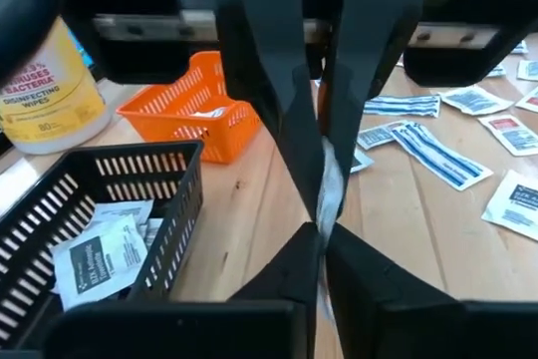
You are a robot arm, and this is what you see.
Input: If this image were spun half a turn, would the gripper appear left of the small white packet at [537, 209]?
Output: no
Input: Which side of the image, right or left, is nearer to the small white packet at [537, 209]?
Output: right
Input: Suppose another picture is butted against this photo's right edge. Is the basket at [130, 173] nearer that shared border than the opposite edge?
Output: no
